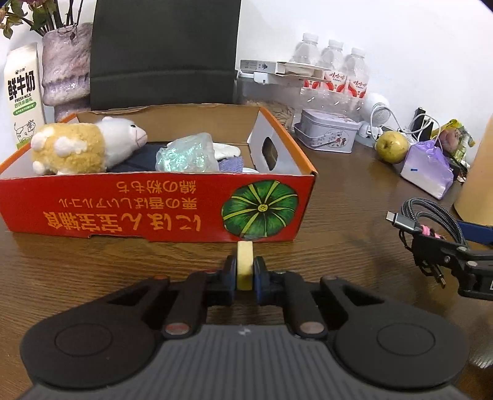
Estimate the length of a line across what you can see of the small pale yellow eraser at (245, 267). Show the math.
True size ≈ 3.1 cm
Opposite edges: (245, 241), (245, 290)
Apparent size = 290 − 241 = 49 px
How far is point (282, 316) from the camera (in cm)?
14.6
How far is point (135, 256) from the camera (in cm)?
17.3
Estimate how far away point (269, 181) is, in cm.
16.0
